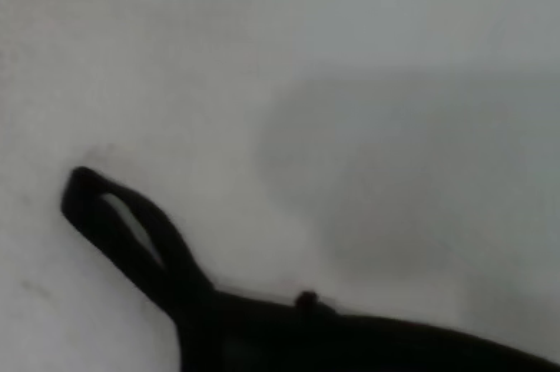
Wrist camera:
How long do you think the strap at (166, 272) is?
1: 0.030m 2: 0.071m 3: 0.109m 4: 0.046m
4
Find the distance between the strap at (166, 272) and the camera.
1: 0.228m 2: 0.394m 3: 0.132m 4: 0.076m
1
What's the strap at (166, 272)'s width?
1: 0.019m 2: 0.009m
1
